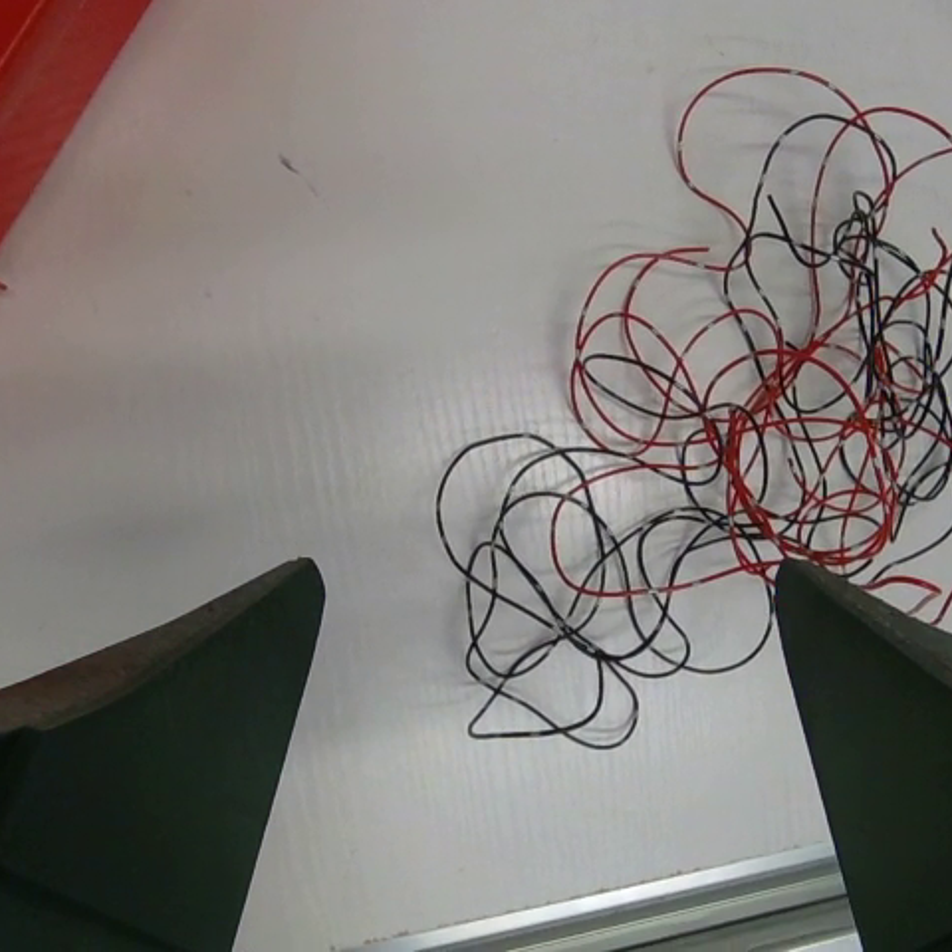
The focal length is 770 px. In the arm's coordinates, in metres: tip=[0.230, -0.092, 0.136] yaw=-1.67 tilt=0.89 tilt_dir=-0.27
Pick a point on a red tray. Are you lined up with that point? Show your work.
Red tray: pixel (8, 70)
Where the gripper would land if lowered vertically: (450, 546)
Gap right in the image ≈ -0.108 m
Gap up in the image ≈ 0.116 m
Image right, in the arm's axes = (cos(yaw), sin(yaw)) = (cos(-1.67), sin(-1.67)) = (-0.099, -0.995)
Image up, in the arm's axes = (-sin(yaw), cos(yaw)) = (0.995, -0.099)
Move = gap right × image right + gap up × image up = -0.108 × (-0.099, -0.995) + 0.116 × (0.995, -0.099) = (0.126, 0.096) m
Goal = tip + move = (0.230, -0.092) + (0.126, 0.096) = (0.356, 0.004) m
Distance to move = √(0.126² + 0.096²) = 0.158 m
Lined up (within 0.02 m)? 0.158 ≥ 0.02, so no
